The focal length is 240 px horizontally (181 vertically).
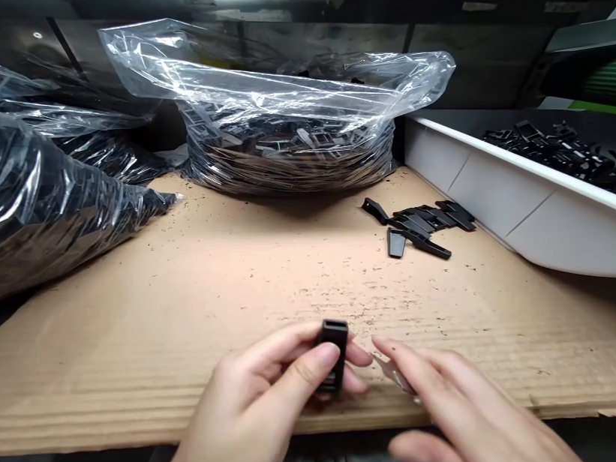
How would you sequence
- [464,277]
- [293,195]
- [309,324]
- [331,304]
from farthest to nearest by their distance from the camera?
[293,195] → [464,277] → [331,304] → [309,324]

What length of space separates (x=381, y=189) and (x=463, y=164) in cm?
11.5

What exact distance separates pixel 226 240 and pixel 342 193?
198 millimetres

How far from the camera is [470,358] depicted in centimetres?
18.7

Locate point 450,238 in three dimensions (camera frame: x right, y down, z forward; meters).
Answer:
(0.171, 0.011, 0.296)

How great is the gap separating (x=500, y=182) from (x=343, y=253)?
20.6 centimetres

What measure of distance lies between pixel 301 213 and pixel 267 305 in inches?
6.62

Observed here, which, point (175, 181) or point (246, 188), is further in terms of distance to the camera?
point (175, 181)

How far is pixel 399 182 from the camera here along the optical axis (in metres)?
0.414

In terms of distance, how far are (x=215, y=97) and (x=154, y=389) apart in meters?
0.291

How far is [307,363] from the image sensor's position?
0.429 ft

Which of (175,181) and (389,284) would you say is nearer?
(389,284)

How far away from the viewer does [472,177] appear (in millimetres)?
313

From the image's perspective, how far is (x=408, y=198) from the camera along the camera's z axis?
366mm

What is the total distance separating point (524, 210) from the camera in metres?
0.253

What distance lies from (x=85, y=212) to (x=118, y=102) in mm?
312

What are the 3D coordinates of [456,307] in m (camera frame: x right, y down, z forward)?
(0.127, 0.087, 0.219)

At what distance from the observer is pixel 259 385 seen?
0.119m

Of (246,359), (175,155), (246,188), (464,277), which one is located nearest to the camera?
(246,359)

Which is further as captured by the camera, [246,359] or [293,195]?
[293,195]

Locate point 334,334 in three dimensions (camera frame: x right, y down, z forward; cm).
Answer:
(1.4, 7.5, 13.7)

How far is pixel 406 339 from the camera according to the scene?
0.642 ft

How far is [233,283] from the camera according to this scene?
9.06 inches
